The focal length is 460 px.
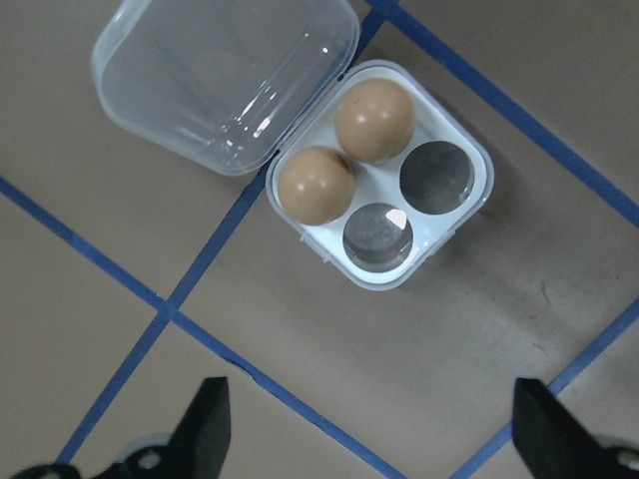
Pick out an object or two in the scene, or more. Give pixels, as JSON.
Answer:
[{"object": "small clear egg tray", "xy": [423, 232]}]

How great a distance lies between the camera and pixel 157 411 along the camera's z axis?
1.133ft

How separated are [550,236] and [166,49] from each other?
26.2 cm

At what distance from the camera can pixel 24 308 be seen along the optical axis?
33.6cm

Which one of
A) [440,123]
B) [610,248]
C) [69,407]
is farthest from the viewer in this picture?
[69,407]

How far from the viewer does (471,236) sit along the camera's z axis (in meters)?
0.291

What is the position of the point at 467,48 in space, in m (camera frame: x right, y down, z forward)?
(0.083, -0.111, 0.266)

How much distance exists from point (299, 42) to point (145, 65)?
0.317 ft

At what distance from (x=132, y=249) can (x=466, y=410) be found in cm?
25.6

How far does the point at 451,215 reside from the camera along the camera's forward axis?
26.1 centimetres

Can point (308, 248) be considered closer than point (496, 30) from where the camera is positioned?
No

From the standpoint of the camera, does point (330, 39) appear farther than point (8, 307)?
No

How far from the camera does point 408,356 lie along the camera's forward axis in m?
0.315

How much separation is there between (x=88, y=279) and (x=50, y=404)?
112mm

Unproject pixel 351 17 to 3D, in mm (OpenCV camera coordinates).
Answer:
(16, -129, 268)

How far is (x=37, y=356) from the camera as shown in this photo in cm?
34.5

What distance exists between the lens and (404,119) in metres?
0.229

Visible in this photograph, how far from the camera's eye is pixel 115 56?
0.938 ft
